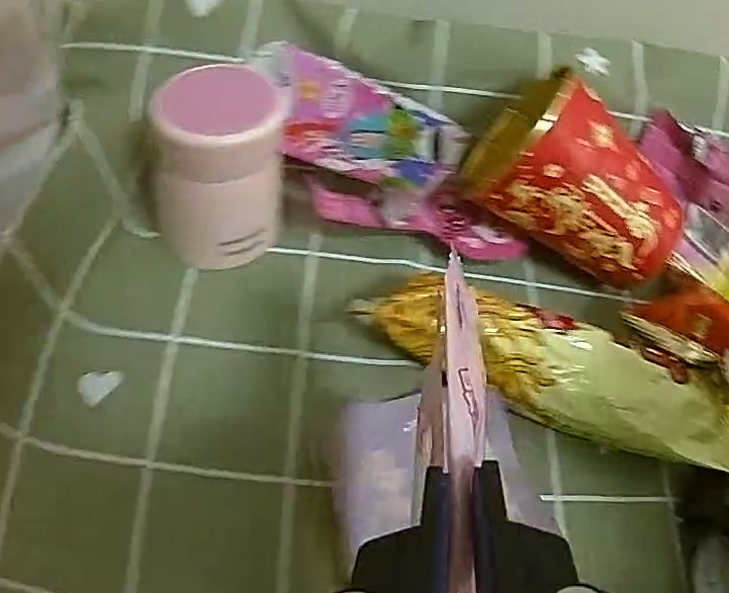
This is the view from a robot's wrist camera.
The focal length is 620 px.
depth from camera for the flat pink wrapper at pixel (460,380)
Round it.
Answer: 13 cm
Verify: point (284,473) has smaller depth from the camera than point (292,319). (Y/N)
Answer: Y
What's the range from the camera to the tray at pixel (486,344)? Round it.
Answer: I can't spot any tray.
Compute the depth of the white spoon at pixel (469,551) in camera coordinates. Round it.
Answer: I can't spot any white spoon.
